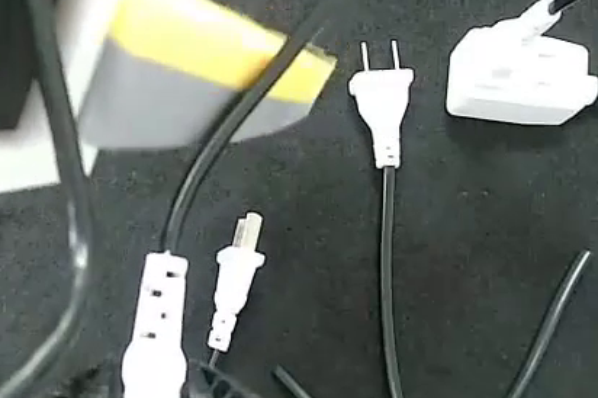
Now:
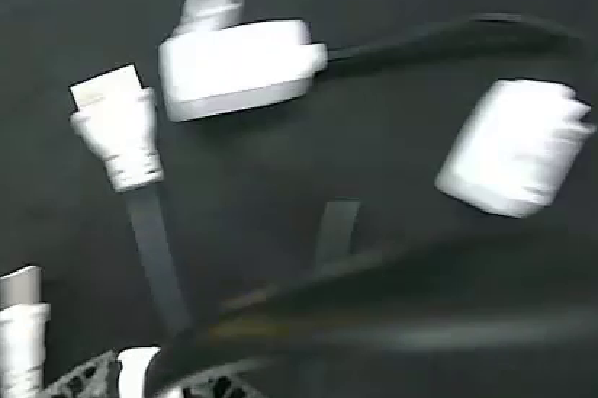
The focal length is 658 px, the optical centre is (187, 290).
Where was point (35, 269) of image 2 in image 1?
[259, 218]
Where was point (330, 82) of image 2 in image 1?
[591, 119]
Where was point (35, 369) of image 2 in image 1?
[235, 315]
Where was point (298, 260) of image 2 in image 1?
[512, 288]
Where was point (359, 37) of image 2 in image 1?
out of view
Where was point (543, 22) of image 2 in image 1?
out of view
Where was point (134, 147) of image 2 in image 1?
[383, 126]
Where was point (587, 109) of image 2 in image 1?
out of view
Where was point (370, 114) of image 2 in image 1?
out of view
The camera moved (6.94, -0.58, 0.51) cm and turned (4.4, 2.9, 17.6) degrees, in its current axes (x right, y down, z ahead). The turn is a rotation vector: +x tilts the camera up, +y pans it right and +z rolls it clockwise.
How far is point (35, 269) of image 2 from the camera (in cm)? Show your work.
Match in image 1: (259, 218)
Lens distortion: small
Corrected for the turn = (259, 218) rotated by (-4.4, -2.9, -17.6) degrees = (208, 255)
Parallax in x = 208 - 35 = 173 px
Pixels from centre = 208 - 187 = 21 px
Depth = (focal length * move right - pixels from centre * move ahead) / parallax = (658 * 6.94 - 21 * 0.51) / 173 = (4566.52 - 10.71) / 173 = 4555.81 / 173 = 26.3 cm
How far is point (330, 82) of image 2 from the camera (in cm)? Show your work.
Match in image 1: (591, 119)
Lens distortion: small
Corrected for the turn = (591, 119) rotated by (-4.4, -2.9, -17.6) degrees = (480, 72)
Parallax in x = 480 - 330 = 150 px
Pixels from centre = 480 - 187 = 293 px
Depth = (focal length * move right - pixels from centre * move ahead) / parallax = (658 * 6.94 - 293 * 0.51) / 150 = (4566.52 - 149.43) / 150 = 4417.09 / 150 = 29.4 cm
